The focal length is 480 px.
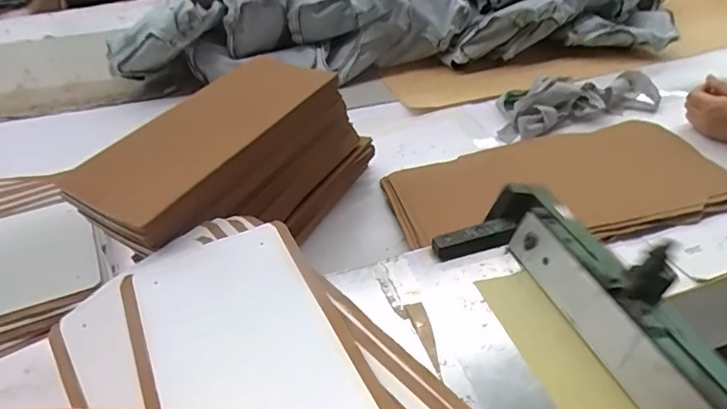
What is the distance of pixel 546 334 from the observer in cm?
35.9

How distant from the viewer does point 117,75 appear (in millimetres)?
845

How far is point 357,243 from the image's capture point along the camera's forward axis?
0.65 m

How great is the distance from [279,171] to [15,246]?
31.8 centimetres

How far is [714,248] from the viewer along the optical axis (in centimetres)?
56.0

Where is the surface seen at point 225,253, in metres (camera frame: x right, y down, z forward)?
(-0.115, 0.041, 0.404)

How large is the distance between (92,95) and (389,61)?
1.877ft

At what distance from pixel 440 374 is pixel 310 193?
304mm

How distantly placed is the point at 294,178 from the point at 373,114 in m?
0.31

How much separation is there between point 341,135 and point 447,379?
0.37 metres

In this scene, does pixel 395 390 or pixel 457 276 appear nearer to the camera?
pixel 395 390

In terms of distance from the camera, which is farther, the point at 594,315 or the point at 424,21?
the point at 424,21

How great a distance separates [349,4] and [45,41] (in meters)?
0.62

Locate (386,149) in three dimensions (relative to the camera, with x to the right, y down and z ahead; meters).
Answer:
(0.035, -0.084, 0.737)

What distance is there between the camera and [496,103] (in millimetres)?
817

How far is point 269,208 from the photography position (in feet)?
1.74

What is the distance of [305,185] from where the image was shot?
1.880ft

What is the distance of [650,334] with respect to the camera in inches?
12.13

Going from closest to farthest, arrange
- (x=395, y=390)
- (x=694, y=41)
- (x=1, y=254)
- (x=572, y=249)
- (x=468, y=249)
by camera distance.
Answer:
1. (x=395, y=390)
2. (x=572, y=249)
3. (x=468, y=249)
4. (x=1, y=254)
5. (x=694, y=41)

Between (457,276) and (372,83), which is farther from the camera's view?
(372,83)

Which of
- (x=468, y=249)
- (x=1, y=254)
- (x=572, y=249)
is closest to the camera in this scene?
(x=572, y=249)

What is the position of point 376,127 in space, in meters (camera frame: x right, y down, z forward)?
(0.021, -0.125, 0.785)

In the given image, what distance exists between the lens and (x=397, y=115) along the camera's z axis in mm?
828
